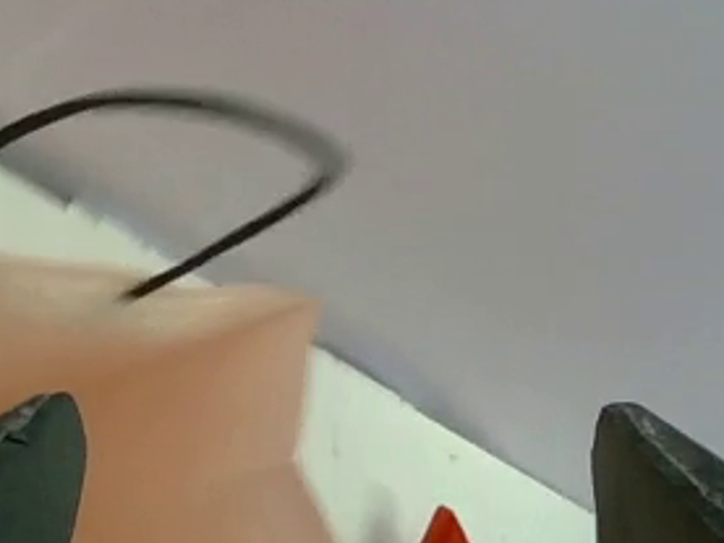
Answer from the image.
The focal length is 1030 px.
What is the depth value of pixel (x=641, y=210)?
1: 41.8 inches 2: 23.5 inches
2: 23.5 inches
Work out how far pixel (x=330, y=353) is from the camera's viewpoint.
1: 29.5 inches 2: 14.2 inches
1: 29.5 inches
Pixel (x=714, y=43) — depth?
1: 3.3 inches 2: 19.5 inches 3: 10.7 inches 4: 5.9 inches
2: 19.5 inches
please estimate depth for pixel (x=620, y=233)
1: 52.2 inches 2: 24.3 inches 3: 111.9 inches
2: 24.3 inches
depth of pixel (x=304, y=507)
1: 21.1 inches 2: 12.7 inches
2: 12.7 inches
How far back from the lens is pixel (x=30, y=142)?
1: 12.2 inches 2: 23.6 inches 3: 6.3 inches 4: 3.3 inches
2: 23.6 inches
